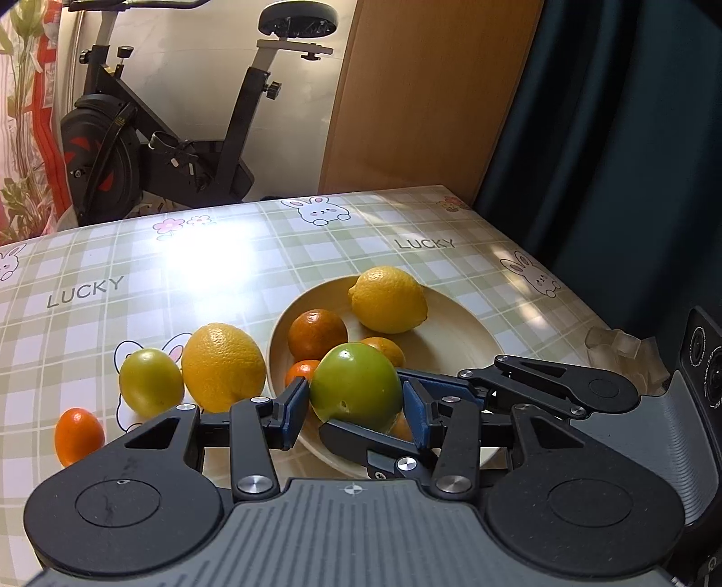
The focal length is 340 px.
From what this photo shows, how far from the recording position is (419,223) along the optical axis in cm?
46.7

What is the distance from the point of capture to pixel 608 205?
37.4cm

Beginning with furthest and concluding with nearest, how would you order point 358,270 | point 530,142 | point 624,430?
point 530,142, point 358,270, point 624,430

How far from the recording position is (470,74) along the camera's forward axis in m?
0.460

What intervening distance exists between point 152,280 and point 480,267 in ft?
1.254

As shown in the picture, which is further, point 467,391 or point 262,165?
point 262,165

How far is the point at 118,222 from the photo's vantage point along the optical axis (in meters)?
0.352

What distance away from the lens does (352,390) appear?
0.438 ft

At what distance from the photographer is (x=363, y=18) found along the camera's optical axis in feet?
1.318

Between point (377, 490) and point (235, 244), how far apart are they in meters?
0.338

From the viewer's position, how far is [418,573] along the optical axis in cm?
3.7

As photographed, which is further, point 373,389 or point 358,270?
point 358,270

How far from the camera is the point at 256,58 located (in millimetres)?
682

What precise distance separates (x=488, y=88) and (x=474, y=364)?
0.496m

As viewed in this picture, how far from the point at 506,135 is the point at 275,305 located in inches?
20.74

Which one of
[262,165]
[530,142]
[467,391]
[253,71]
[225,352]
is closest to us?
[467,391]

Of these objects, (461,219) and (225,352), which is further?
(461,219)

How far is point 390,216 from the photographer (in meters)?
0.463

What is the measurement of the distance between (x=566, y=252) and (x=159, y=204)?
1267mm

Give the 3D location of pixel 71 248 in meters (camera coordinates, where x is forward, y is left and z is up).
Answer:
(0.294, 0.336, 0.067)

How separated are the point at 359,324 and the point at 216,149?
86.8 cm

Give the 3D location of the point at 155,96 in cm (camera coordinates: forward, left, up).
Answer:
(93.6, 75.1, 79.1)

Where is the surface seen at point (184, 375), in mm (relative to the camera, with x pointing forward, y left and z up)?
(191, 107, -45)
